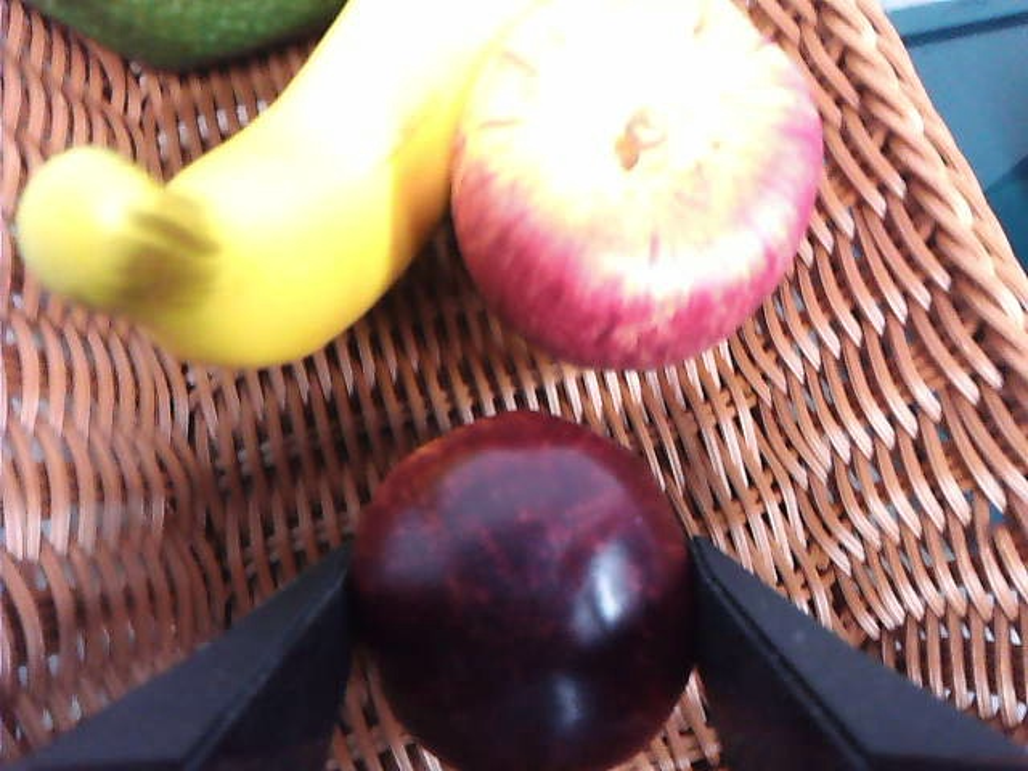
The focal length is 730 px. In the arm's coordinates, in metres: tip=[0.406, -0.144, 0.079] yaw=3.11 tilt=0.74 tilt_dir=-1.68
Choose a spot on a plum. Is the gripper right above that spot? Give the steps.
Plum: at (524, 591)
Where the gripper would land: (532, 561)
Offset right in the picture ≈ -0.003 m
Offset up in the picture ≈ -0.007 m
Picture right, in the arm's axes = (cos(yaw), sin(yaw)) = (cos(3.11), sin(3.11)) = (-1.000, 0.032)
Picture up, in the arm's axes = (-sin(yaw), cos(yaw)) = (-0.032, -1.000)
Move = offset right × picture right + offset up × picture up = -0.003 × (-1.000, 0.032) + (-0.007) × (-0.032, -1.000) = (0.003, 0.007) m
Target = tip + move = (0.406, -0.144) + (0.003, 0.007) = (0.409, -0.137) m
Distance to move = √(0.003² + 0.007²) = 0.008 m
Lined up (within 0.02 m)? 0.008 < 0.02, so yes
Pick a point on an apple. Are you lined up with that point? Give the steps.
Apple: at (636, 169)
Where the gripper would land: (532, 561)
Offset right in the picture ≈ 0.017 m
Offset up in the picture ≈ 0.062 m
Picture right, in the arm's axes = (cos(yaw), sin(yaw)) = (cos(3.11), sin(3.11)) = (-1.000, 0.032)
Picture up, in the arm's axes = (-sin(yaw), cos(yaw)) = (-0.032, -1.000)
Move = offset right × picture right + offset up × picture up = 0.017 × (-1.000, 0.032) + 0.062 × (-0.032, -1.000) = (-0.019, -0.061) m
Target = tip + move = (0.406, -0.144) + (-0.019, -0.061) = (0.387, -0.205) m
Distance to move = √((-0.019)² + (-0.061)²) = 0.064 m
Lined up (within 0.02 m)? 0.064 ≥ 0.02, so no
